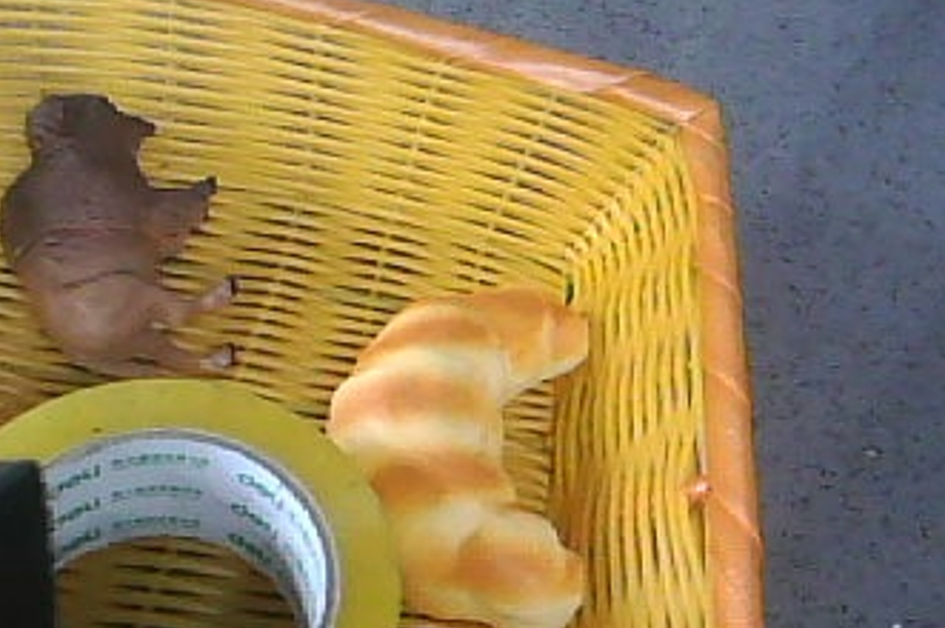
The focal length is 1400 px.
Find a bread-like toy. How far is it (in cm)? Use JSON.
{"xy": [418, 412], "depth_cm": 37.9}
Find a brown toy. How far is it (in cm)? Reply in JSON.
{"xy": [89, 232], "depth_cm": 40.6}
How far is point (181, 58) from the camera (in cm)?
44.6
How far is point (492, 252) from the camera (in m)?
0.477
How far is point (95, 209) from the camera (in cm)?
41.0
